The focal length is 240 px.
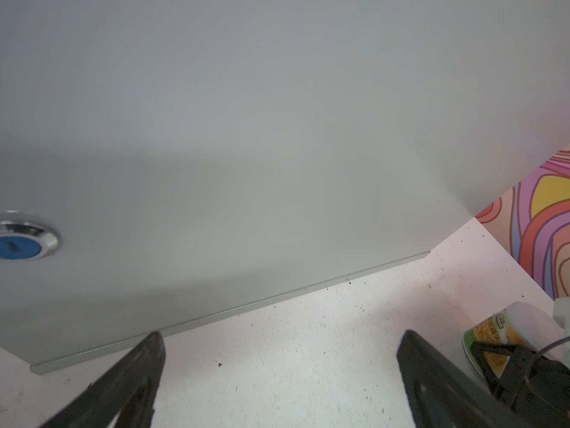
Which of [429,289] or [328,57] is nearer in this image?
[328,57]

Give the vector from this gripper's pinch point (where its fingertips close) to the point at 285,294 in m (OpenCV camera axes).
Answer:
(0.002, 0.040, 0.192)

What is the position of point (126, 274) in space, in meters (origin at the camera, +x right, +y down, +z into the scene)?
(-0.094, 0.034, 0.141)

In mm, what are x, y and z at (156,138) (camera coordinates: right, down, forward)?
(-47, -26, 86)

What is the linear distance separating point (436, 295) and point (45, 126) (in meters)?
0.490

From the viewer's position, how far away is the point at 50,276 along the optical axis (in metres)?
0.119

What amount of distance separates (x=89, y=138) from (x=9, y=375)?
24.2 centimetres

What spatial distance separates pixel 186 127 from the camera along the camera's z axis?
8.8 cm

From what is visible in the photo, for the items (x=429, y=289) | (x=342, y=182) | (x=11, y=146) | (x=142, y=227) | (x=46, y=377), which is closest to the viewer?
(x=11, y=146)

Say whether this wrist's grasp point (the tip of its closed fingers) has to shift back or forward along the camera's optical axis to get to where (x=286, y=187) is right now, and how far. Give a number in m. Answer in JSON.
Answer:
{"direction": "forward", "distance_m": 0.040}

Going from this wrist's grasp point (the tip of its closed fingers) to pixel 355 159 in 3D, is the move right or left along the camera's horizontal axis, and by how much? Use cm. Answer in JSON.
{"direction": "right", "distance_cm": 4.2}

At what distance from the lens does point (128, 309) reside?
6.81 inches

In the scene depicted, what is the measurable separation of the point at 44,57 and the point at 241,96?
53 mm

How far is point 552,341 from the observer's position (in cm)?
28.1

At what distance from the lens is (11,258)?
0.097 meters

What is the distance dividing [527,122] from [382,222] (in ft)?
0.405

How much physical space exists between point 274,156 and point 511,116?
17.2 centimetres

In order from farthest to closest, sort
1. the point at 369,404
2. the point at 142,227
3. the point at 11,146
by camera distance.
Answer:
the point at 369,404 > the point at 142,227 > the point at 11,146

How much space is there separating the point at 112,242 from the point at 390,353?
33.4 cm

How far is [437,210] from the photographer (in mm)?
262

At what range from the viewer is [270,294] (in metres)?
0.266

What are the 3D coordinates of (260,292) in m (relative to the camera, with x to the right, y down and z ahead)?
(-0.025, 0.076, 0.250)

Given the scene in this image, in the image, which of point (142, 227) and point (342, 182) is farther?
point (342, 182)

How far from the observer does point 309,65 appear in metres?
0.086

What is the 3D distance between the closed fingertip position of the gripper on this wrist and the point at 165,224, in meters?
0.078

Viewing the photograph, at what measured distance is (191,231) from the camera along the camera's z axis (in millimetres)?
133
